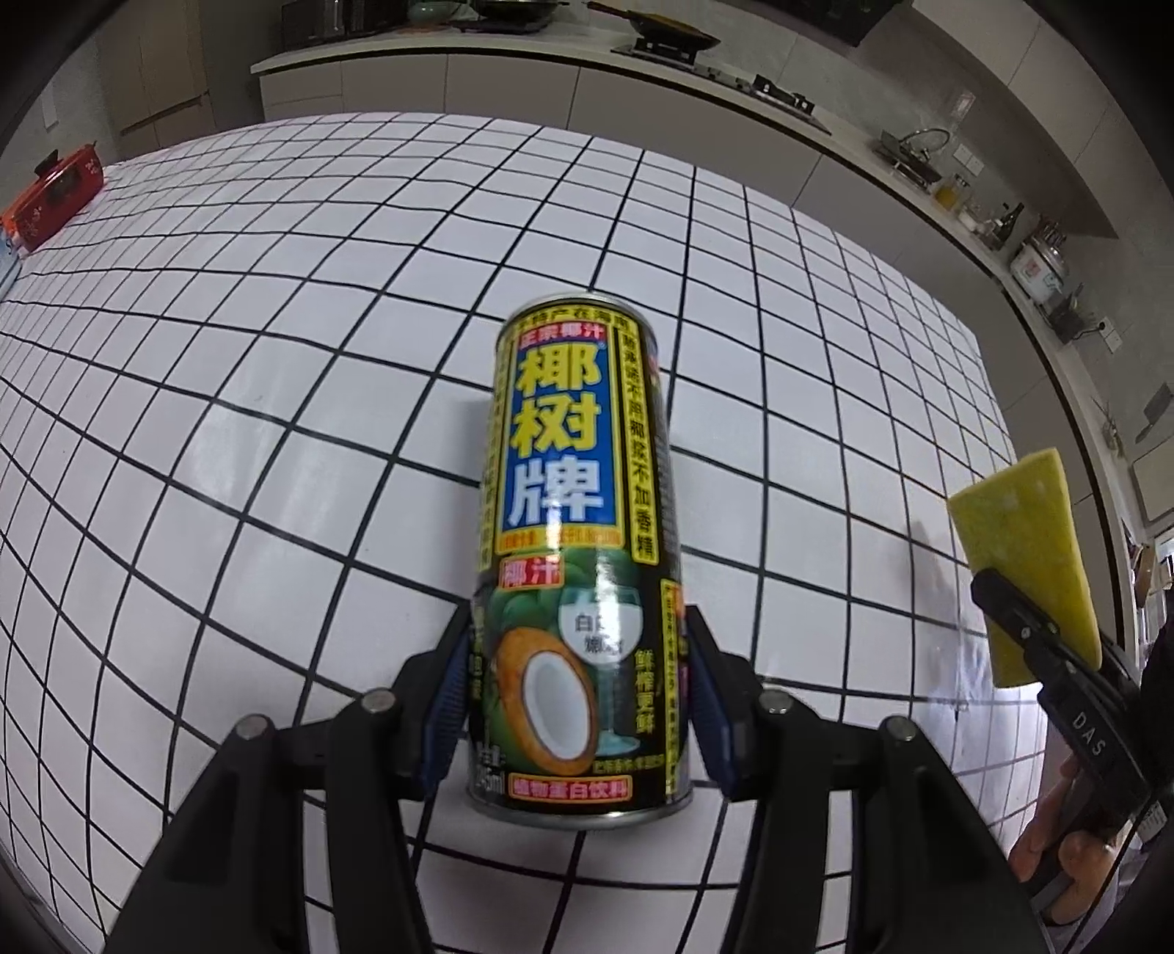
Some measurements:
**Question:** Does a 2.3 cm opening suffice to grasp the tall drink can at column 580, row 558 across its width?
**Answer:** No

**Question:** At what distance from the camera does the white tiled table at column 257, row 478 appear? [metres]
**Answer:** 0.13 m from the camera.

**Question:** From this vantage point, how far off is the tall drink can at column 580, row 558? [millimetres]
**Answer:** About 92 mm from the camera.

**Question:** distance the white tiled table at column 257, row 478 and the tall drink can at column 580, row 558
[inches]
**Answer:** It comes to 5 in.

